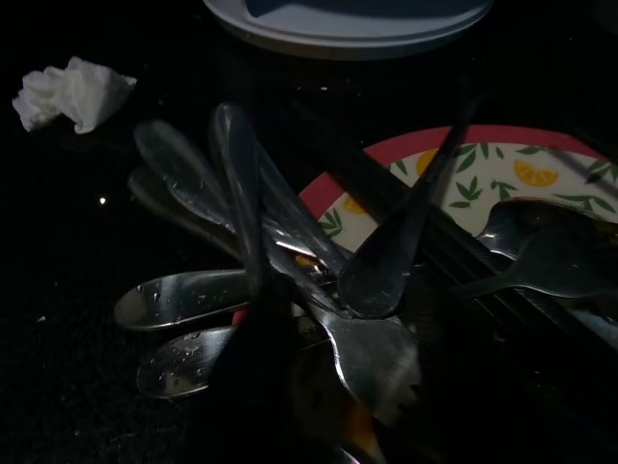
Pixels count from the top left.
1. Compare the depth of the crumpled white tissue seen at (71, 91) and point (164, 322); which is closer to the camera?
point (164, 322)
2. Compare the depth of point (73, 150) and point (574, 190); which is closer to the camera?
point (574, 190)
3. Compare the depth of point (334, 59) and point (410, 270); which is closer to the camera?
point (410, 270)
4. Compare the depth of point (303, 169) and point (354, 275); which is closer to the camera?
point (354, 275)
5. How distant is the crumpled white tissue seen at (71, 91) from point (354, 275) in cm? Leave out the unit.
21.2
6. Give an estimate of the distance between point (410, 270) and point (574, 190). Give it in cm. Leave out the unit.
11.0
